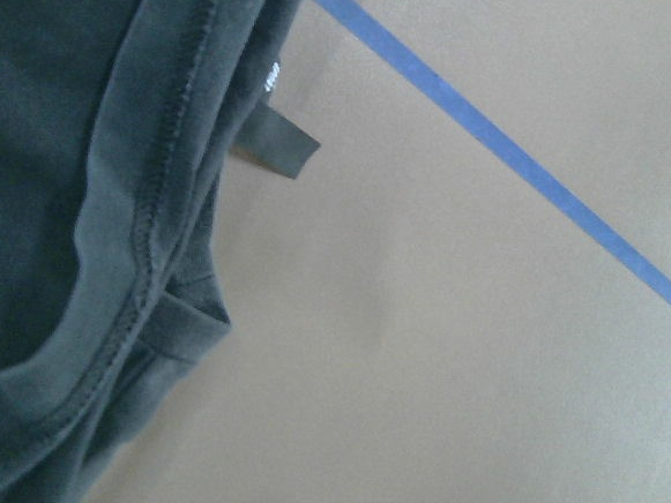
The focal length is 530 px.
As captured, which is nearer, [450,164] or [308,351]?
[308,351]

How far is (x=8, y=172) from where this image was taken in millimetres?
138

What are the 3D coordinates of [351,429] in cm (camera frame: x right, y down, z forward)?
(0.6, 6.8, 20.6)

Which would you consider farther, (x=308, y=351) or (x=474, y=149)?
(x=474, y=149)

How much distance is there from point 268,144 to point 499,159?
10.4 cm

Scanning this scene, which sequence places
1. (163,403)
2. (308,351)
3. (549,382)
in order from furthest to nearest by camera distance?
(549,382), (308,351), (163,403)

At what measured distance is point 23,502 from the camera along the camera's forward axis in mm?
141

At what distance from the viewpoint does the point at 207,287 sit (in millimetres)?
171

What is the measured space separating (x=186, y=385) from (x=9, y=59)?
10.9 centimetres

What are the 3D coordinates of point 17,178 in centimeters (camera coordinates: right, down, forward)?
(-8.4, -1.9, 13.9)

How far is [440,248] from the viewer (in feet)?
0.713

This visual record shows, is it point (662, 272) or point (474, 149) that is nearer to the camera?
point (474, 149)

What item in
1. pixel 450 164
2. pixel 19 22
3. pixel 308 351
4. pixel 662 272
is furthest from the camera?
pixel 662 272

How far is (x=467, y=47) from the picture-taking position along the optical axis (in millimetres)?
215

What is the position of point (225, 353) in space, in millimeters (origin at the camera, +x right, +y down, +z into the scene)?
(-37, 35, 182)

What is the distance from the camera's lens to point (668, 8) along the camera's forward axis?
0.267 metres

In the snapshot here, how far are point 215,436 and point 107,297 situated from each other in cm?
6.7

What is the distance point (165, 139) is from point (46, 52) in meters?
0.038

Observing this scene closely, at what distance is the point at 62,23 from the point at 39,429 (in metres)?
0.110

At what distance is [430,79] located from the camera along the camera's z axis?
0.209 m

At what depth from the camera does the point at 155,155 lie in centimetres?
15.2

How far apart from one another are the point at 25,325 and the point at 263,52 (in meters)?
0.104

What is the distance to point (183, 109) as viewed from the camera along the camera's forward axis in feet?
0.502
